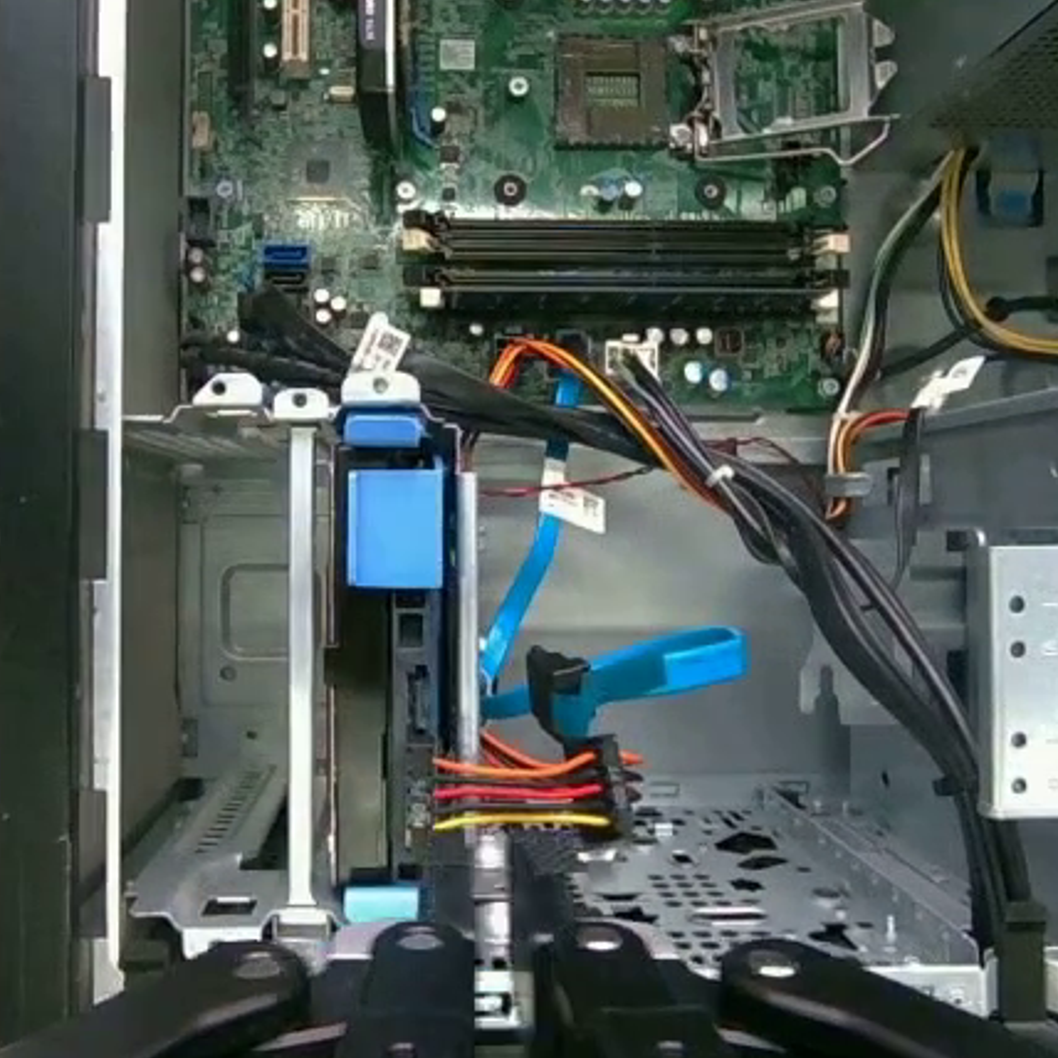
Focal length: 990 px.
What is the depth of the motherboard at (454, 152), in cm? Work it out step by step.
True size ≈ 23.0 cm
Endpoints: (191, 152), (829, 152)
Apparent size = 829 - 191 = 638 px
Distance = focal length · true size / apparent size = 990 · 23.0 / 638 = 35.7 cm
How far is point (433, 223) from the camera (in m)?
0.348
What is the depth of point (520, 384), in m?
0.338
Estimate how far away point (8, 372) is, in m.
0.202
